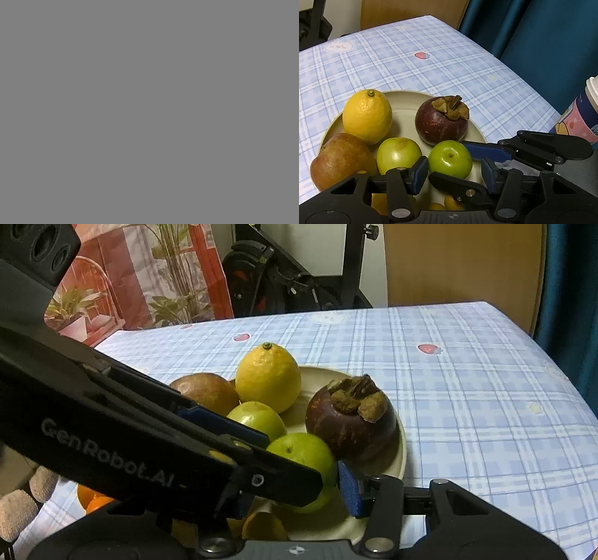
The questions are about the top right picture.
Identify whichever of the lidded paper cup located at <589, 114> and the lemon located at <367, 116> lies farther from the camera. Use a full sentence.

Of the lidded paper cup located at <589, 114> and the lemon located at <367, 116>, the one sitting further away is the lidded paper cup.

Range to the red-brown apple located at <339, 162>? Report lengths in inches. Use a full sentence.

The distance from the camera to the red-brown apple located at <339, 162> is 4.2 inches.

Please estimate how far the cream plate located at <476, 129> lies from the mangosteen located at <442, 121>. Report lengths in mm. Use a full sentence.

The segment joining the cream plate located at <476, 129> and the mangosteen located at <442, 121> has a length of 61 millimetres.

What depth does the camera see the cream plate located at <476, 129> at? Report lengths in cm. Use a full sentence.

Seen from the camera, the cream plate located at <476, 129> lies at a depth of 21.7 centimetres.

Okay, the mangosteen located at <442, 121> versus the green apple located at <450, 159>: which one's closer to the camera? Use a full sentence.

Out of the mangosteen located at <442, 121> and the green apple located at <450, 159>, closest to the camera is the green apple.

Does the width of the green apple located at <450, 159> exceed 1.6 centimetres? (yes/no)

Yes

